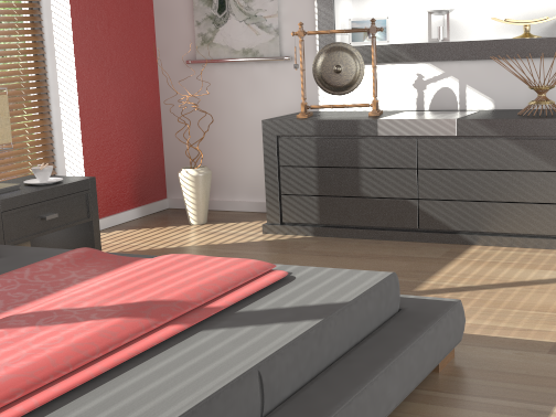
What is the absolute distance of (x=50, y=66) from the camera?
5406 millimetres

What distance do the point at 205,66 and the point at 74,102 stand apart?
2.93ft

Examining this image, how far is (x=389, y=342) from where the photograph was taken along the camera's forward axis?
2.72 metres

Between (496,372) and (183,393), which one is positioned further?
(496,372)

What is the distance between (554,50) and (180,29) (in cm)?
223

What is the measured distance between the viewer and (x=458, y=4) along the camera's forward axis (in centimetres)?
538

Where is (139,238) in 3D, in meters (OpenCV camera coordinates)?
(-0.75, 0.16, 5.26)

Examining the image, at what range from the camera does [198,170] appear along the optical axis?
18.0ft

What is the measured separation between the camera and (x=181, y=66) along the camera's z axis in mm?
5960

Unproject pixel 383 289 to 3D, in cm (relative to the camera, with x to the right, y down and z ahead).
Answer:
(31, 24, 291)

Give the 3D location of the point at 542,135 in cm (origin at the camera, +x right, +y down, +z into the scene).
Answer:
(121, -34, 450)

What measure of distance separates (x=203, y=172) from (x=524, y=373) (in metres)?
2.87

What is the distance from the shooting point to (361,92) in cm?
546

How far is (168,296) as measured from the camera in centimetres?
265

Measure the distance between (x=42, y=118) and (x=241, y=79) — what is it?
3.89 ft

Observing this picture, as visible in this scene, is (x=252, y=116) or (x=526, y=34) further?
(x=252, y=116)

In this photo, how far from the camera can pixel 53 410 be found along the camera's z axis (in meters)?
2.00

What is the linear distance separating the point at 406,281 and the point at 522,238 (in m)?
0.81

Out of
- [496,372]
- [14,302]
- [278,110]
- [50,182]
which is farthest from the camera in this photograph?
[278,110]

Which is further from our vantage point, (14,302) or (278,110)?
(278,110)

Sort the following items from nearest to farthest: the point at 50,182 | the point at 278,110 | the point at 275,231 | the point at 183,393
the point at 183,393
the point at 50,182
the point at 275,231
the point at 278,110

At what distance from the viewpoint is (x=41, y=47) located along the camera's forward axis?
17.7 ft

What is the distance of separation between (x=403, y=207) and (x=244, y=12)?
5.30ft
